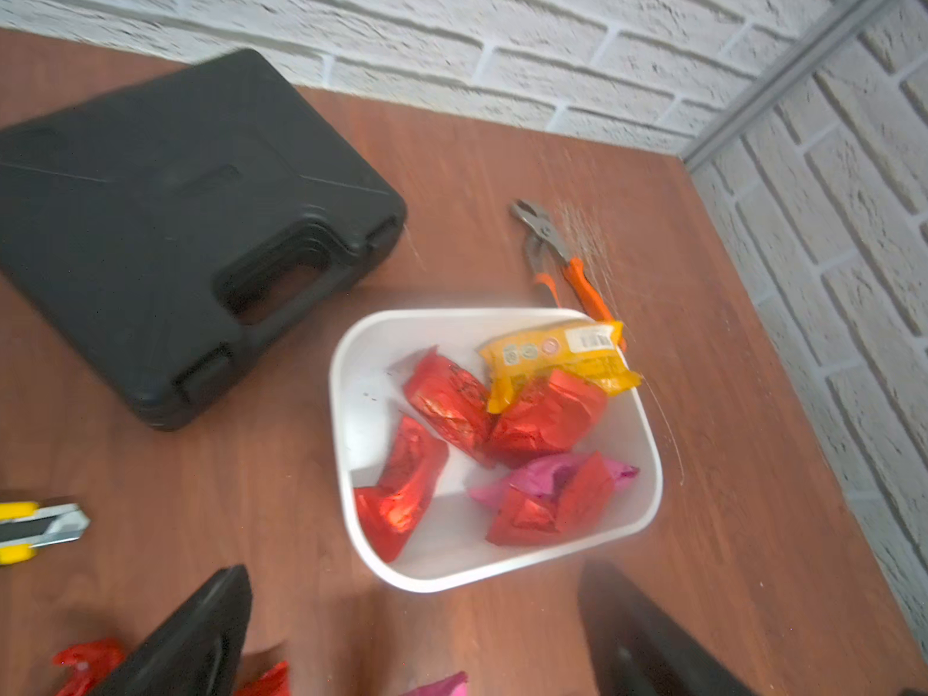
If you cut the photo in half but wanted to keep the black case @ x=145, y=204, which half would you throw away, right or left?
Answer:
right
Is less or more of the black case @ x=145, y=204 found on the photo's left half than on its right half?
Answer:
more
